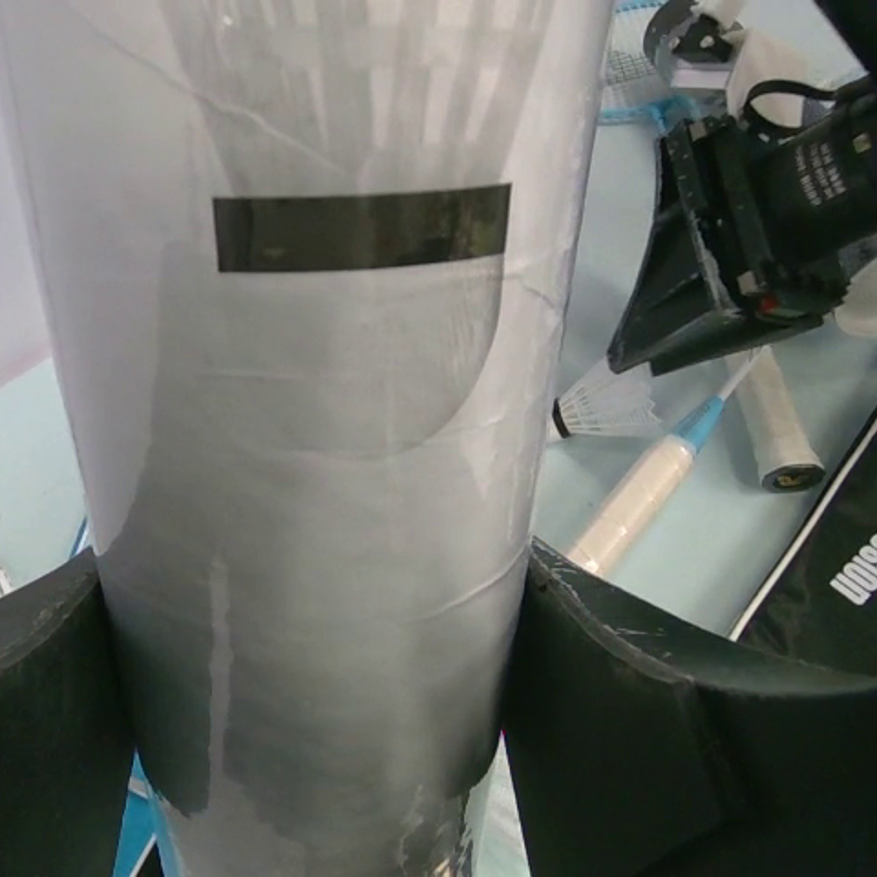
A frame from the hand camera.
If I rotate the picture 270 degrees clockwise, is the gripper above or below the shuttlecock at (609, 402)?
below
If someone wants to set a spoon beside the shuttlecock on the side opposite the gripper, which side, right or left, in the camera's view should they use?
right
